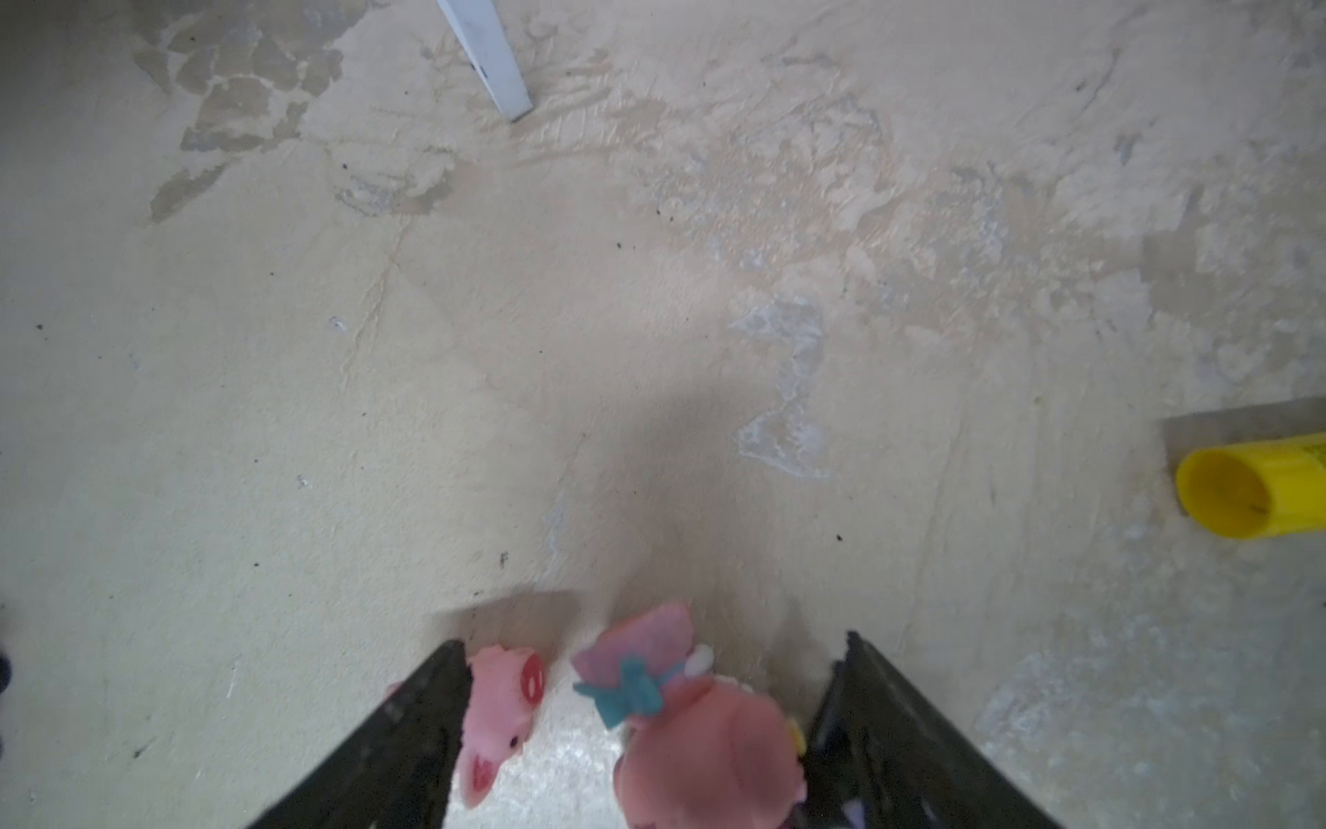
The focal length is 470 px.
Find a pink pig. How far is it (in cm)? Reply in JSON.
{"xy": [706, 769], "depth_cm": 11.2}
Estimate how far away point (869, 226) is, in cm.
16.5
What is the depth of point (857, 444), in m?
0.15
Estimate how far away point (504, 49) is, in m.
0.15
